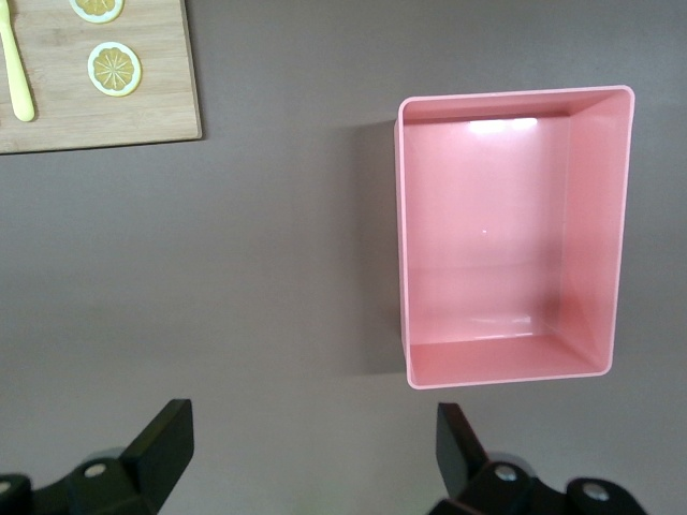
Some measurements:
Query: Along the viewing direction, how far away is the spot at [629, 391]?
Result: 599 millimeters
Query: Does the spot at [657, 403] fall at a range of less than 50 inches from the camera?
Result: Yes
